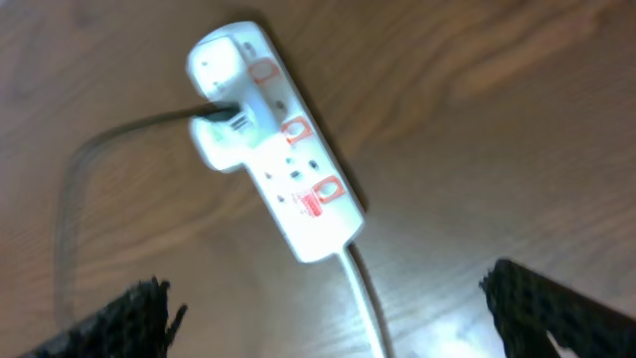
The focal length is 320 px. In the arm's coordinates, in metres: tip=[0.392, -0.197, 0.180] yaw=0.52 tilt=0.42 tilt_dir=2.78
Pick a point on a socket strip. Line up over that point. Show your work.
Socket strip: at (237, 71)
Spot straight below the gripper: (376, 195)
Offset right in the picture ≈ -0.111 m
Offset up in the picture ≈ 0.102 m
Picture right, in the arm's axes = (cos(yaw), sin(yaw)) = (cos(0.52), sin(0.52)) = (0.868, 0.497)
Picture up, in the arm's axes = (-sin(yaw), cos(yaw)) = (-0.497, 0.868)
Move = offset right · picture right + offset up · picture up = -0.111 · (0.868, 0.497) + 0.102 · (-0.497, 0.868) = (-0.147, 0.033) m
Goal = tip + move = (0.392, -0.197) + (-0.147, 0.033) = (0.245, -0.164) m
Length of the move = √((-0.147)² + 0.033²) = 0.151 m
Lined up before moving (within 0.02 m)? 0.151 ≥ 0.02, so no
